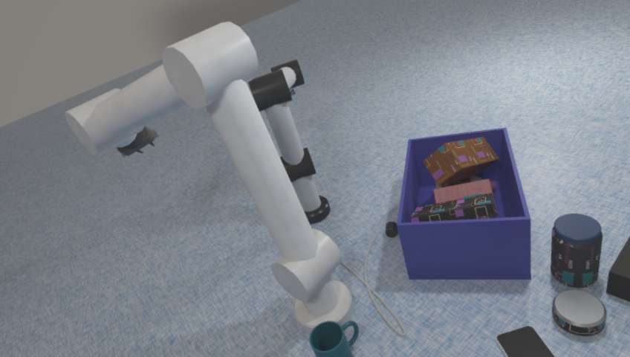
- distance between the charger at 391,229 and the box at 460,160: 26.0 centimeters
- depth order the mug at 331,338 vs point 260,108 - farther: Point 260,108
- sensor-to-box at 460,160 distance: 95.8 centimeters
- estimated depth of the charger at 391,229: 108.0 centimeters
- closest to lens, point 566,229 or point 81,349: Point 566,229
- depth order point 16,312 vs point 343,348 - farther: Point 16,312
